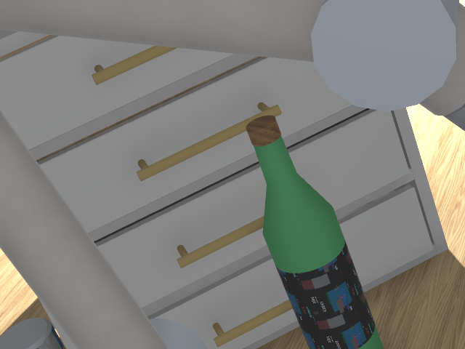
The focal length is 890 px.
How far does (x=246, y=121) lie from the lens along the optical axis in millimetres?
903

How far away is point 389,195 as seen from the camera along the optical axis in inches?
40.64

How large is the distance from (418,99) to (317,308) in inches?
14.44

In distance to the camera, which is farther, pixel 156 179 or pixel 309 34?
pixel 156 179

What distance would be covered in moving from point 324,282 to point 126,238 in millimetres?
215

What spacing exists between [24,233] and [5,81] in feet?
0.521

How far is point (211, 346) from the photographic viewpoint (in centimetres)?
101.8

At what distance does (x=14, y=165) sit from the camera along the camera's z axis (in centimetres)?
77.2

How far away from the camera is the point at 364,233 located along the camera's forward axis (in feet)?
3.380

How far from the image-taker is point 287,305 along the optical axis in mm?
990

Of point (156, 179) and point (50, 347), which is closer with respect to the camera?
point (156, 179)

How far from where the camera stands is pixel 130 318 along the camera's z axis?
2.757 feet

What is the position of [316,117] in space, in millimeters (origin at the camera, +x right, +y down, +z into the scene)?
(91, -62, 962)

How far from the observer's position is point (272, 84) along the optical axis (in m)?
0.934

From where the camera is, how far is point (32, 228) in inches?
30.84

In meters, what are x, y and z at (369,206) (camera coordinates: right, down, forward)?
(0.158, 0.037, 1.027)

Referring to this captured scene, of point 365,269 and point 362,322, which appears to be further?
point 365,269

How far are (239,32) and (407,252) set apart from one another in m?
0.525

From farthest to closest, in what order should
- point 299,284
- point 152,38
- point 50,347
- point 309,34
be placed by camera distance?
point 50,347
point 299,284
point 152,38
point 309,34

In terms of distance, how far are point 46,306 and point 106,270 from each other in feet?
0.211

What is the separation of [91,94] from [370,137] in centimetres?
31.7

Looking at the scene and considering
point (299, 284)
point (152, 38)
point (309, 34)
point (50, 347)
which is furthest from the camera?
point (50, 347)

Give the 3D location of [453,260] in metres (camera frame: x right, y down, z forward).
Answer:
(0.265, 0.103, 1.064)
